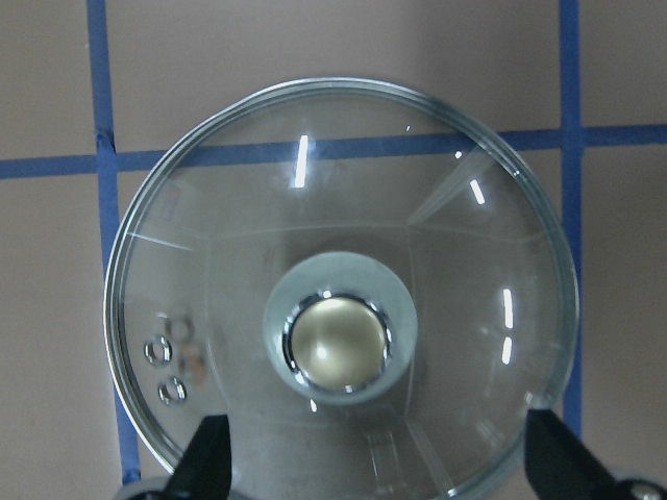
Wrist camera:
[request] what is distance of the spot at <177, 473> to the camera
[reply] 4.5 in
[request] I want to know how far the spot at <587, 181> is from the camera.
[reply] 9.7 in
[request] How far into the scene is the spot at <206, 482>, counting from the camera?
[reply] 4.8 in
